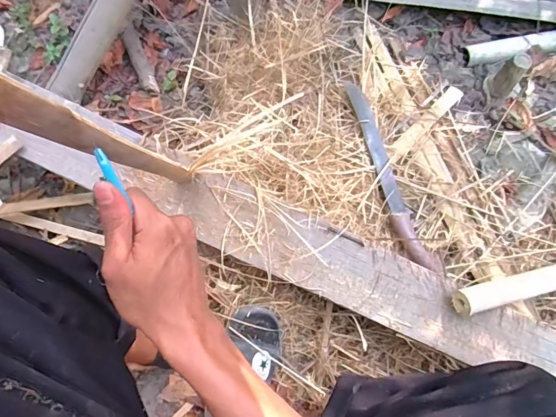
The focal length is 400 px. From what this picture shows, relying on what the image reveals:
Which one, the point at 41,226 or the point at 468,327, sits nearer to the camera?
the point at 468,327

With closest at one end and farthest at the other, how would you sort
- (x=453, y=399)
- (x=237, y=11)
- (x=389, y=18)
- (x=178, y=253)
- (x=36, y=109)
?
(x=36, y=109) < (x=178, y=253) < (x=453, y=399) < (x=237, y=11) < (x=389, y=18)

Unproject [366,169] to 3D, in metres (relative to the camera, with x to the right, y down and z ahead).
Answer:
(0.167, -0.073, 0.761)

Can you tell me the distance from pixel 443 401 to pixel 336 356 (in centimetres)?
24.4

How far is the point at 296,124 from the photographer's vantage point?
79.5cm

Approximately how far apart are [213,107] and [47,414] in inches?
24.90

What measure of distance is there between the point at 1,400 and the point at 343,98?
732 mm

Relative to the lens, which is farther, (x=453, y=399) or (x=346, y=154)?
(x=346, y=154)

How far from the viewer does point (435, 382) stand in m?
0.49

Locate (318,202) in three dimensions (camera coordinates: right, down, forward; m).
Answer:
(0.070, -0.011, 0.692)

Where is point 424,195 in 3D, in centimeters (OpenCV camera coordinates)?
(28.3, -2.5, 77.8)

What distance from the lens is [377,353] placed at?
26.48 inches

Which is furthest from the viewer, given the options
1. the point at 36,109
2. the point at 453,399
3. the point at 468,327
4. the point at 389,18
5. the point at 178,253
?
the point at 389,18

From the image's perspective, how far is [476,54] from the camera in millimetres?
907

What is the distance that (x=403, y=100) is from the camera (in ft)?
2.76

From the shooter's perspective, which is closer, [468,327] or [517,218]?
[468,327]

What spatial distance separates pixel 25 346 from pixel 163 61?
2.399ft

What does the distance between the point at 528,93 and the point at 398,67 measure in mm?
294

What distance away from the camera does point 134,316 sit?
0.28m

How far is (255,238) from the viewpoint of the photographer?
59.7 cm

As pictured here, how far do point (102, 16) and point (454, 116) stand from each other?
28.82 inches

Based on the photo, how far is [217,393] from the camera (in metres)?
0.28

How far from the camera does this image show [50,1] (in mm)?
922
